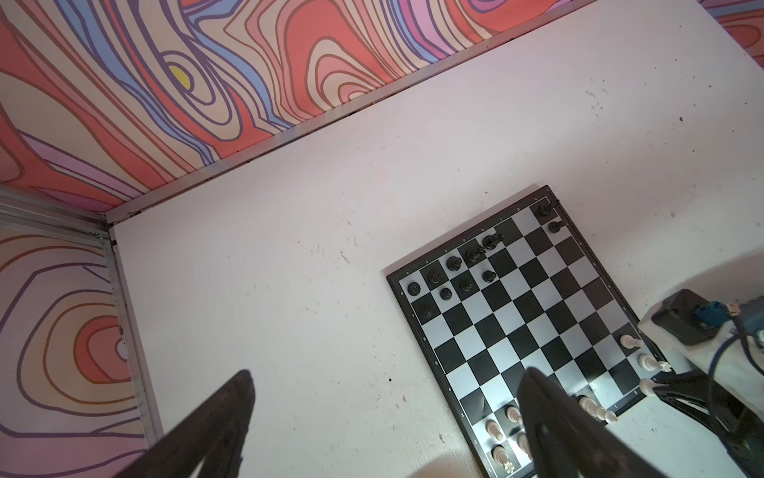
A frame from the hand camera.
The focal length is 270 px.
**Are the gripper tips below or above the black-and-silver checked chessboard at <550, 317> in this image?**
below

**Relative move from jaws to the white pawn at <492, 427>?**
5.3 inches to the right, then 10.2 inches down, then 5.2 inches forward

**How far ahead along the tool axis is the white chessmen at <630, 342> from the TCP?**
7.4 inches

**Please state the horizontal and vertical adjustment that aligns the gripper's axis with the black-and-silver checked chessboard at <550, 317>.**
9.1 inches to the right, then 6.8 inches down

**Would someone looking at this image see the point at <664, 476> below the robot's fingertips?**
yes

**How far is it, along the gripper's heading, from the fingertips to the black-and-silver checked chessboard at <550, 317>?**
8.5 inches

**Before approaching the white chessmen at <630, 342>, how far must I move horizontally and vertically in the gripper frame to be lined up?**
12.8 inches to the right, then 7.4 inches down

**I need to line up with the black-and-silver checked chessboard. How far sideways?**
9.1 inches to the right

